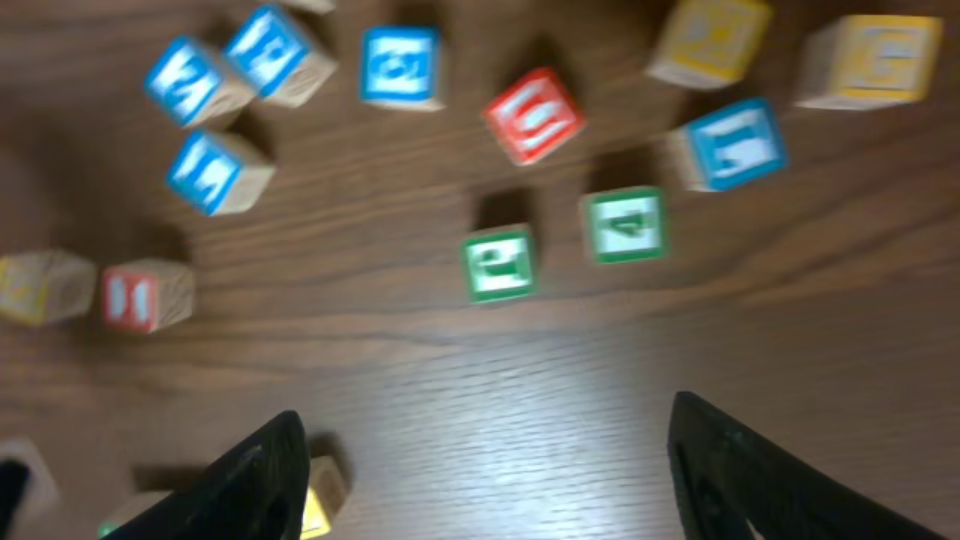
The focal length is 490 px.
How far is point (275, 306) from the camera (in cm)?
27.4
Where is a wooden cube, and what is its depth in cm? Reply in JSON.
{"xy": [48, 278], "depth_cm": 25.9}
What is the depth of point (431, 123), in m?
0.24
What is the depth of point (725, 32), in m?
0.19
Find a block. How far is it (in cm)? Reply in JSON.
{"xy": [705, 53], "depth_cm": 19.3}
